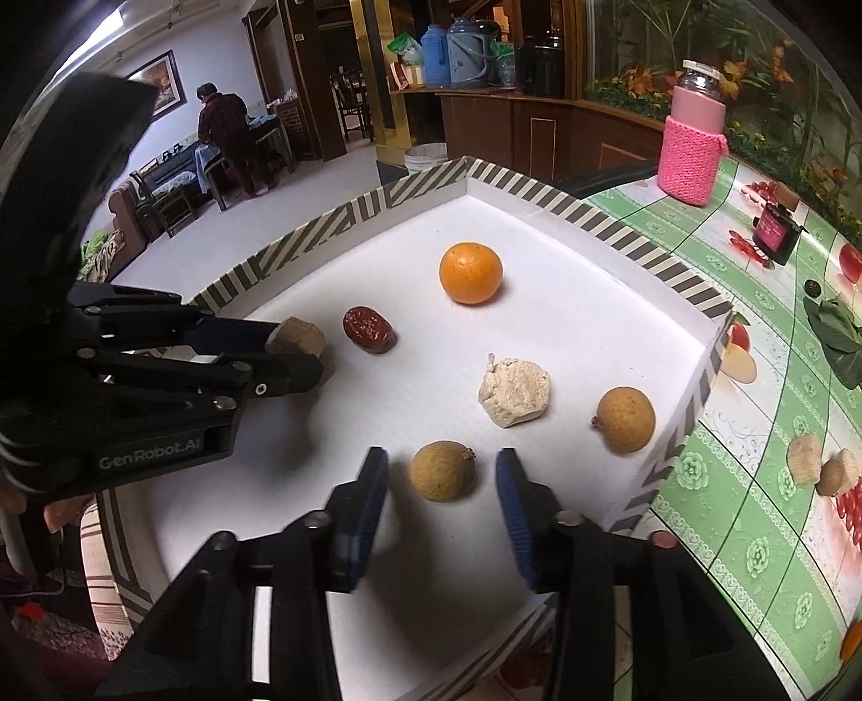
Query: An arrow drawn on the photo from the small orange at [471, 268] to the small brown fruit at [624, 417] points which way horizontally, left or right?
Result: right
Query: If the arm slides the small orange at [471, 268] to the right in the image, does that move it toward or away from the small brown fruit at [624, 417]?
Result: toward
